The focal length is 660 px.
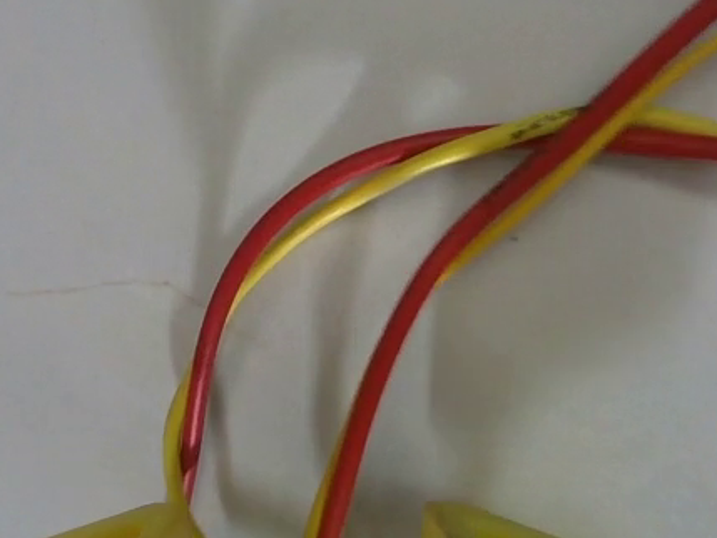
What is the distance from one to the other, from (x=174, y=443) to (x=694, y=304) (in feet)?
0.260

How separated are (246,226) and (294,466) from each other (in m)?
0.039

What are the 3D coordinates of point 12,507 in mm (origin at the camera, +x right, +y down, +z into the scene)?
(-67, 46, 119)

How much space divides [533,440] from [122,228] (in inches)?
2.83

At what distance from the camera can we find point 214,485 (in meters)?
0.107

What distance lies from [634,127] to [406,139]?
1.12 inches

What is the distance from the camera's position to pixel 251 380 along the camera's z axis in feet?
0.340

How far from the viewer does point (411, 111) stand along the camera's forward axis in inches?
3.69

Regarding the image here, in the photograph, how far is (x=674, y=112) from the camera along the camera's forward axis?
0.085 m

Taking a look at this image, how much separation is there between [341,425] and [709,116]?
0.065 meters

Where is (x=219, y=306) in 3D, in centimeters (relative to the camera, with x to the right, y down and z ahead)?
(-2.1, 0.6, 9.9)

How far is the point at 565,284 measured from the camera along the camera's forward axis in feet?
0.300

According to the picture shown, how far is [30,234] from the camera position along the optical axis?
0.363 ft

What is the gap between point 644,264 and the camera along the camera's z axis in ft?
0.292

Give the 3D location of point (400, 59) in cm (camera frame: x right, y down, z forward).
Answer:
(0.6, -2.9, 9.3)

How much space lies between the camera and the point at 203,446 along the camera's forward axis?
0.107 m

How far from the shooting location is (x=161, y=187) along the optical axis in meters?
0.104

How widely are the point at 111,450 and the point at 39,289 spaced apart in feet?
0.103
